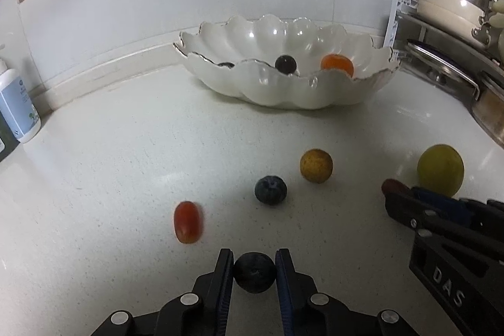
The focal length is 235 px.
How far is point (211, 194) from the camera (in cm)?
17.3
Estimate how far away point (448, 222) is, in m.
0.083
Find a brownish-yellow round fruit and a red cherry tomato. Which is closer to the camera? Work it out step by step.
Brownish-yellow round fruit: at (316, 165), depth ≈ 16.5 cm
Red cherry tomato: at (188, 221), depth ≈ 14.5 cm
Depths: 14.5 < 16.5
Answer: red cherry tomato
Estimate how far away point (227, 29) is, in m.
0.310
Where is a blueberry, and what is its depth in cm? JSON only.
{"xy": [254, 272], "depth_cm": 11.1}
